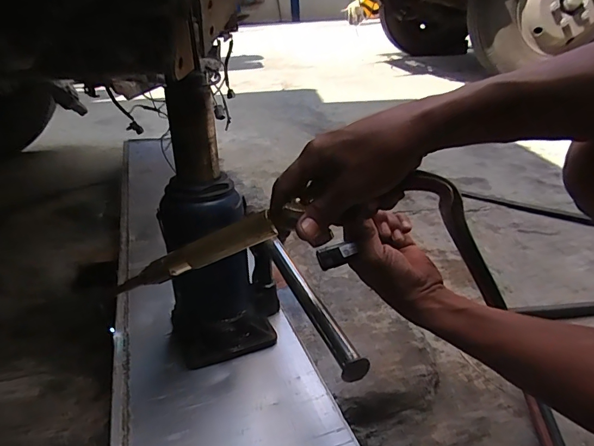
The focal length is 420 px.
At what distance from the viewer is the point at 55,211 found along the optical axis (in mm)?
1153

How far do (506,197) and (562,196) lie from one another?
14.5 centimetres

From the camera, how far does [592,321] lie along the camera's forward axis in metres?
0.724

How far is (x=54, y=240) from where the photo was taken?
38.59 inches

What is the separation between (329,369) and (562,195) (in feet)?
3.119

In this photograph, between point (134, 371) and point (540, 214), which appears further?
point (540, 214)

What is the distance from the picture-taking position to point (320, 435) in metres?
0.405

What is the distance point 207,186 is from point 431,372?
0.404m

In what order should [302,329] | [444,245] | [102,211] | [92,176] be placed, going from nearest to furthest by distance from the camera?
[302,329] < [444,245] < [102,211] < [92,176]

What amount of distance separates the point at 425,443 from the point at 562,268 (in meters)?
0.533

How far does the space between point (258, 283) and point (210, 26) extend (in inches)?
12.53

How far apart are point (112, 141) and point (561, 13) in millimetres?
2407

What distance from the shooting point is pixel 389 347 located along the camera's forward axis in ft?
2.051

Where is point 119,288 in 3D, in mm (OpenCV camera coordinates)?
(-201, 74, 478)

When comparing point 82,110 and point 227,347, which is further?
point 82,110

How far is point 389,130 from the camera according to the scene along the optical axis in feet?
1.078

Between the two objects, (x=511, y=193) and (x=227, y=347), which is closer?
(x=227, y=347)

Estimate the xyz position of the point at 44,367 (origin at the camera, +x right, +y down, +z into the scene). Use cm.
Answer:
(-37.5, 21.5, 62.7)

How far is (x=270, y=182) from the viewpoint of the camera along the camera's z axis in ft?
4.184

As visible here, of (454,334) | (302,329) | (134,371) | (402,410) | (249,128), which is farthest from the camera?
(249,128)

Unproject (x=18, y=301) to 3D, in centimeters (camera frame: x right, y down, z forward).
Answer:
(-51.5, 14.4, 78.0)

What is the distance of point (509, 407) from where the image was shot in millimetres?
569

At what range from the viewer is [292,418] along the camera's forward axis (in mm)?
423
